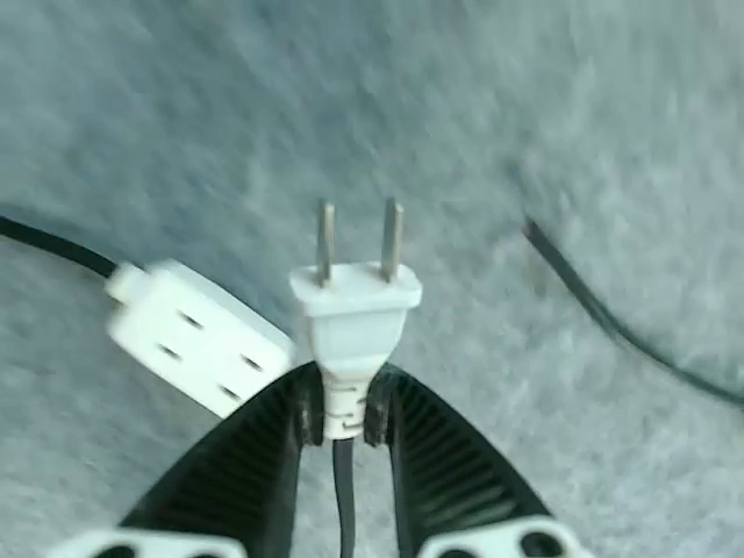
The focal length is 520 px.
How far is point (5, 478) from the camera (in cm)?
17.9
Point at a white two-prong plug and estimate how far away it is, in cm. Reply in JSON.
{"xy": [351, 307], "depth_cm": 10.9}
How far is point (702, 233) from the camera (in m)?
0.188
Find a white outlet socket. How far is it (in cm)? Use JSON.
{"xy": [192, 337], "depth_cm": 15.8}
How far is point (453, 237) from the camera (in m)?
0.178
